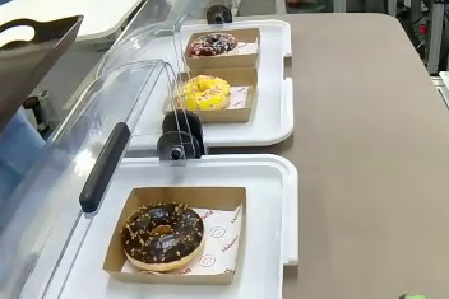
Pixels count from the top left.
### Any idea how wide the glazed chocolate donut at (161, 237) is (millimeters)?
around 89 millimetres

